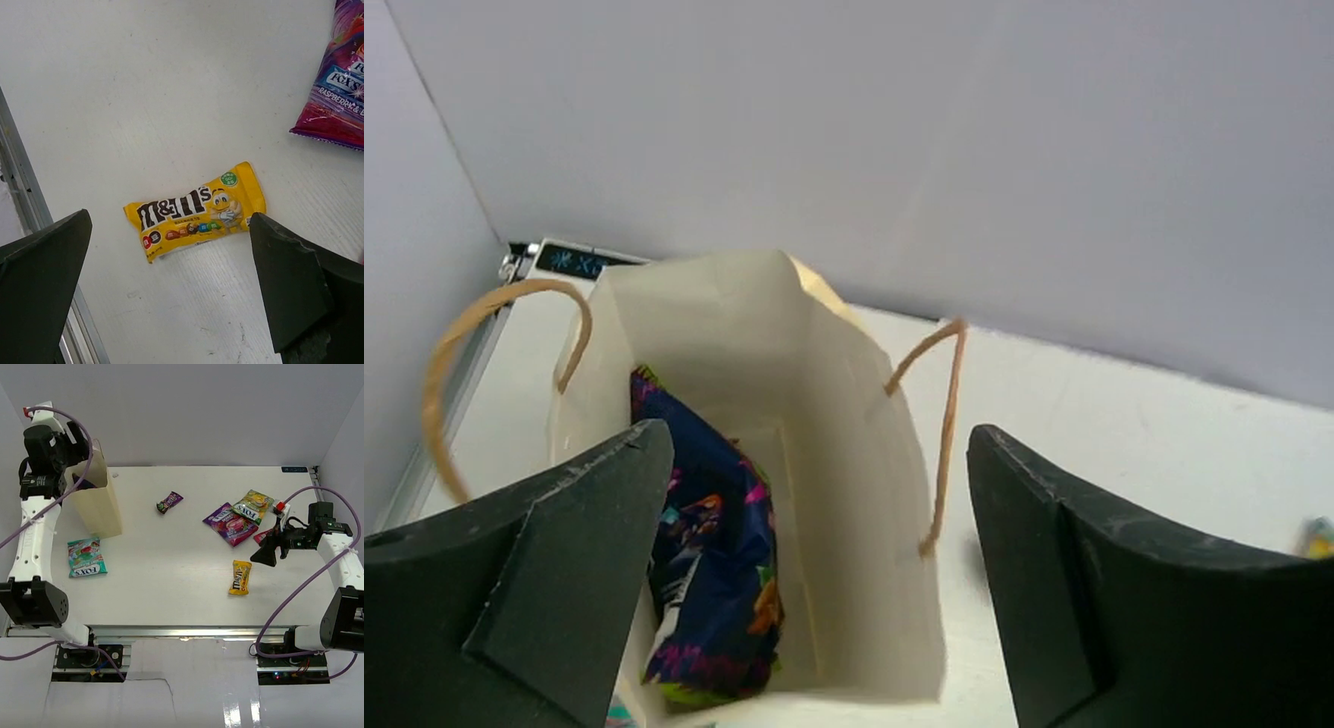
please estimate depth for the large purple packet @ [712, 578] Answer: ~29.5 centimeters.
How far to go forward till I'm level with the bag @ [850, 501]? Answer: ~8.7 centimeters.
How much do the fingers need to go left or right to get in line with the large purple packet @ [712, 578]? Answer: Left: 5.7 centimeters.
